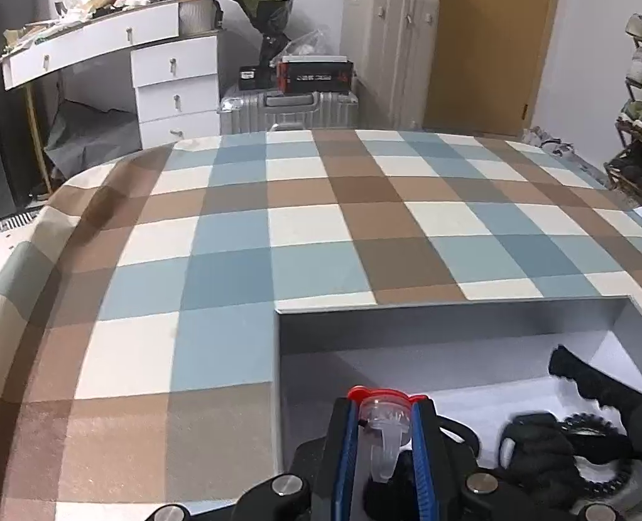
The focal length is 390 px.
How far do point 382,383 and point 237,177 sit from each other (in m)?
0.304

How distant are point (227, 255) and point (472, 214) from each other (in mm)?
229

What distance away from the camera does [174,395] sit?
188 mm

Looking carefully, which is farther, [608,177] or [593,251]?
[608,177]

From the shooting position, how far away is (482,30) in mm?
1726

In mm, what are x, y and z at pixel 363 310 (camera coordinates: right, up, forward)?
(17, -19, 150)

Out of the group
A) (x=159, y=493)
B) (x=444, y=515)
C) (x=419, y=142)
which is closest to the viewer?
(x=444, y=515)

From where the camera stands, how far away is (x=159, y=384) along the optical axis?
0.193m

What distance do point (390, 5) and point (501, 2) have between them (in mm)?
946

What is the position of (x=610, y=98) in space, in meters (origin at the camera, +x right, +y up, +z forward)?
(1.381, 0.891, 1.420)

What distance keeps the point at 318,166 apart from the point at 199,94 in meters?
1.201

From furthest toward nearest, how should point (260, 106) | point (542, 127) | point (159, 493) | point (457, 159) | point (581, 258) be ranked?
1. point (542, 127)
2. point (260, 106)
3. point (457, 159)
4. point (581, 258)
5. point (159, 493)

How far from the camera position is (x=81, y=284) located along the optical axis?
265 millimetres

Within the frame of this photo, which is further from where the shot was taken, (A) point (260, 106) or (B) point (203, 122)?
(B) point (203, 122)

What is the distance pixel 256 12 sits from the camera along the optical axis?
1.408m

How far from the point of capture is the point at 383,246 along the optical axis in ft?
0.988

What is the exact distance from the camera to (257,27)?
4.949 ft

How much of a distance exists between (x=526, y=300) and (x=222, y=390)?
6.19 inches

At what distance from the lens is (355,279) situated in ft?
0.876

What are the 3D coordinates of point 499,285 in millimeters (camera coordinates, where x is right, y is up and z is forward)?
(131, -17, 264)

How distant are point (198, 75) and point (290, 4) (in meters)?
0.522

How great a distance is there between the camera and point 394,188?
1.282 ft

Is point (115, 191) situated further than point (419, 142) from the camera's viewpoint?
No
